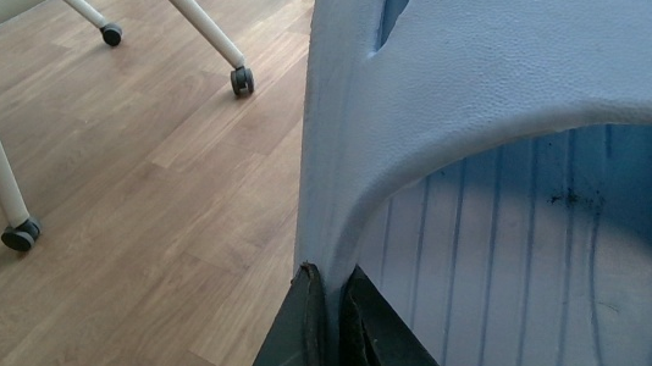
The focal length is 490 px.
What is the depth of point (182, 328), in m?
0.657
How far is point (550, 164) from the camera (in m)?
0.156
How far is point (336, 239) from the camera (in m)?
0.085
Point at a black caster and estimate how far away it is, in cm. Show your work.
Location: (18, 238)
Edges: (12, 249), (30, 217)
Apparent size = sqrt((30 - 12)**2 + (249 - 217)**2) = 37 px
Real size ~ 6.2 cm
Distance = focal length * real size / apparent size = 490 * 6.2 / 37 = 82.1 cm
